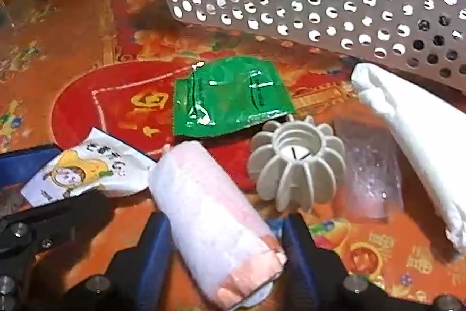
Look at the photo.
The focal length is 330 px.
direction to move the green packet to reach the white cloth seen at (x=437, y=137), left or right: right
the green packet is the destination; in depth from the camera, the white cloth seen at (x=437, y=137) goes farther
